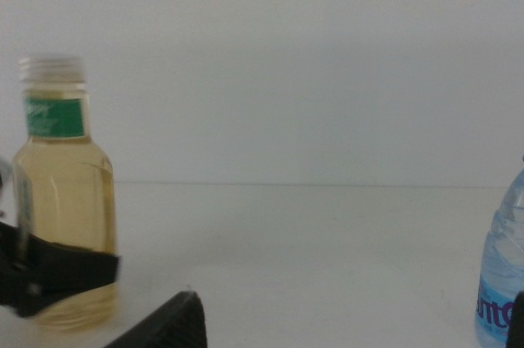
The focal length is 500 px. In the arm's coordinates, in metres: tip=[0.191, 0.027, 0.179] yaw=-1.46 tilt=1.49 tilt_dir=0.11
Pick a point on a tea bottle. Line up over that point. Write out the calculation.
Tea bottle: pixel (63, 208)
Going straight down, the gripper lands: below the image
Gap right in the image ≈ -0.193 m
Gap up in the image ≈ 0.214 m
Image right, in the arm's axes = (cos(yaw), sin(yaw)) = (cos(-1.46), sin(-1.46)) = (0.111, -0.994)
Image up, in the arm's axes = (-sin(yaw), cos(yaw)) = (0.994, 0.111)
Move = gap right * image right + gap up * image up = -0.193 * (0.111, -0.994) + 0.214 * (0.994, 0.111) = (0.191, 0.216) m
New position = tip + move = (0.191, 0.027) + (0.191, 0.216) = (0.382, 0.243) m
Distance to move = sqrt(0.191^2 + 0.216^2) = 0.288 m
Lined up already (within 0.02 m)? 0.288 >= 0.02, so no
